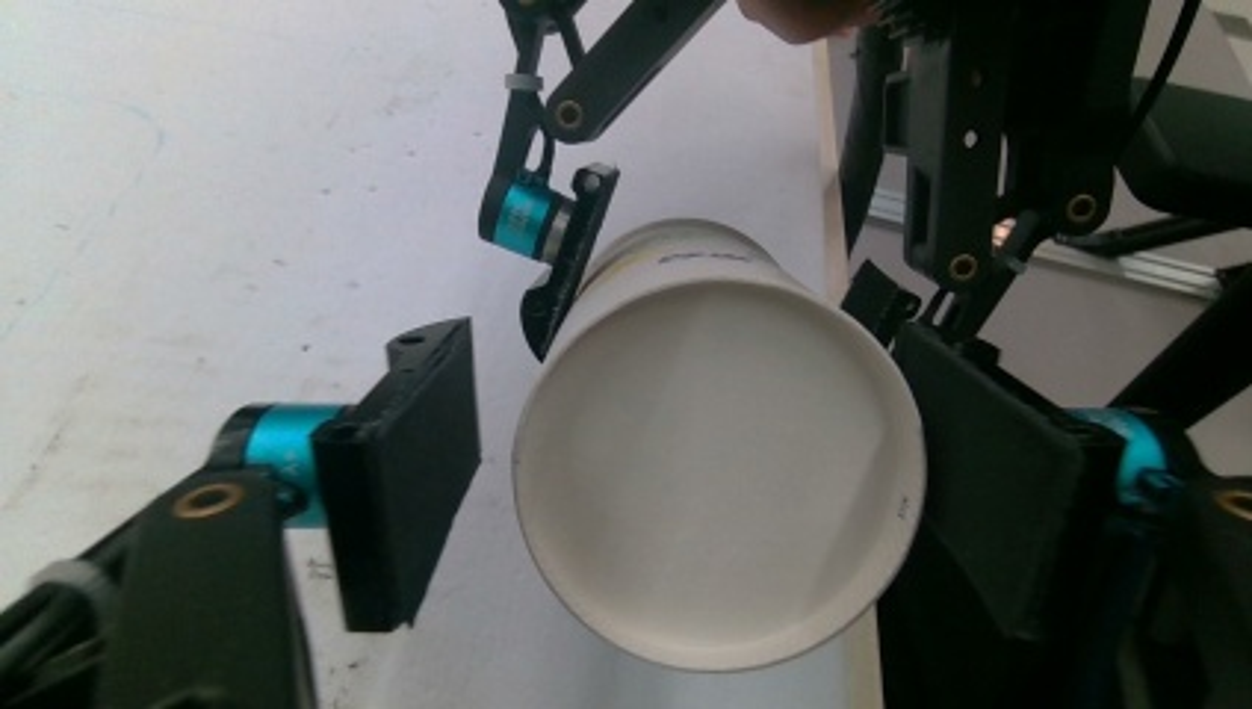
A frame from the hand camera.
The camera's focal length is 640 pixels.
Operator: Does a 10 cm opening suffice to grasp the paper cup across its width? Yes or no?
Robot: yes
